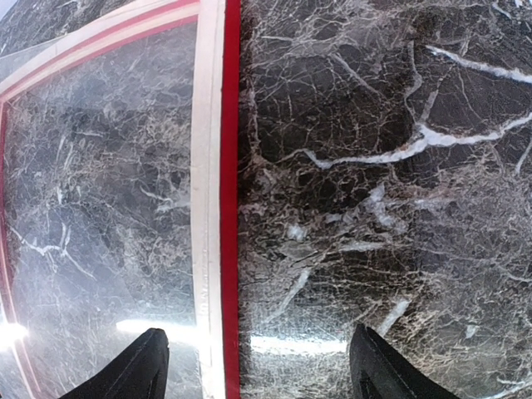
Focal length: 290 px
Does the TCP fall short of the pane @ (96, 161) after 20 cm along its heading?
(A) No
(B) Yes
(A)
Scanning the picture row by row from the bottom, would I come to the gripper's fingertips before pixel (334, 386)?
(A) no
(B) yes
(A)
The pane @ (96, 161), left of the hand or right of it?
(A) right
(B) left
(B)
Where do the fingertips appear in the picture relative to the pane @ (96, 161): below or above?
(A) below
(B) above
(A)
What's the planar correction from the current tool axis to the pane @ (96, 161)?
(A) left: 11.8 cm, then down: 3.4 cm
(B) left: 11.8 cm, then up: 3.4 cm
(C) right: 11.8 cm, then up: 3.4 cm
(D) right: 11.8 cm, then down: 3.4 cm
(B)
